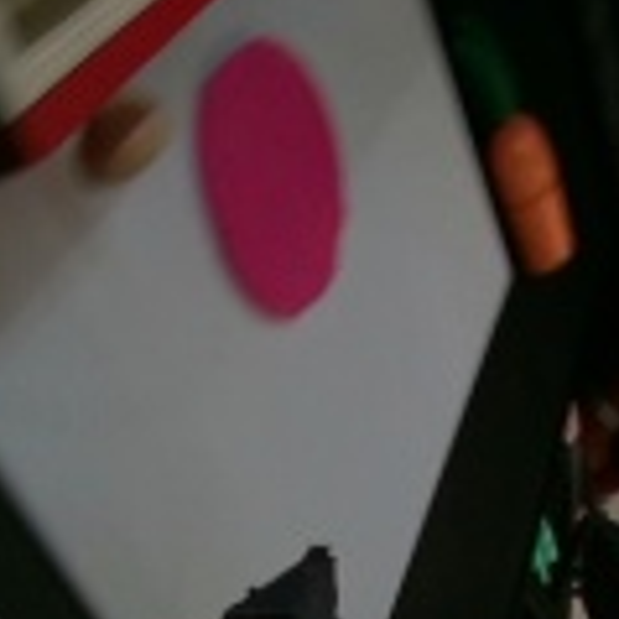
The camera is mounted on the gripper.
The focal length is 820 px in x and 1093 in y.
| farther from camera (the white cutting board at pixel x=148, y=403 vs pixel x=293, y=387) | pixel x=293, y=387 |
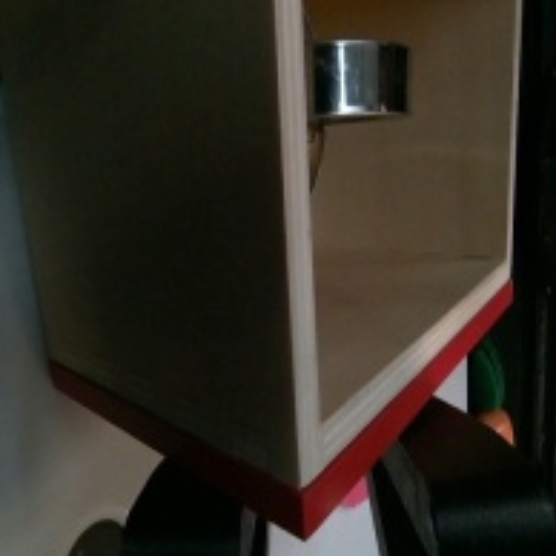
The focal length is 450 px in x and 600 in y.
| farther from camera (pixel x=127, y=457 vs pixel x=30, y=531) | pixel x=127, y=457 |
